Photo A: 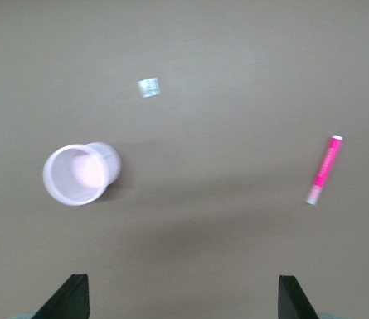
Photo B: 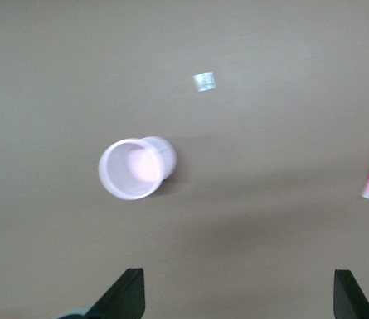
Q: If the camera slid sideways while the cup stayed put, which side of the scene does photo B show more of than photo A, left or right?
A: Left
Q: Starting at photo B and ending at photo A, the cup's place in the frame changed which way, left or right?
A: Left
